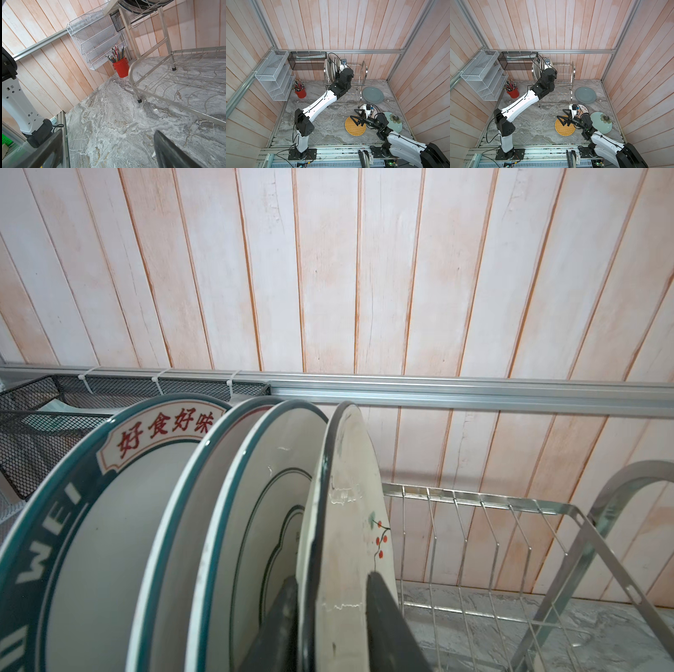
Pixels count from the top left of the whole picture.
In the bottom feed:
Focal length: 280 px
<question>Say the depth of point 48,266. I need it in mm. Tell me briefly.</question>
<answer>In this image, the depth of point 48,266 is roughly 381mm.</answer>
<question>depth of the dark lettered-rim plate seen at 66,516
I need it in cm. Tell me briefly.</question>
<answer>From the viewpoint of this photo, the dark lettered-rim plate seen at 66,516 is 10.8cm away.</answer>
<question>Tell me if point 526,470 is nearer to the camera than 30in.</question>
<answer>yes</answer>
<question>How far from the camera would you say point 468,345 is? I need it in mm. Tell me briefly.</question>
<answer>Seen from the camera, point 468,345 lies at a depth of 381mm.</answer>
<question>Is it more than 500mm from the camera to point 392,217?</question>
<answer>no</answer>
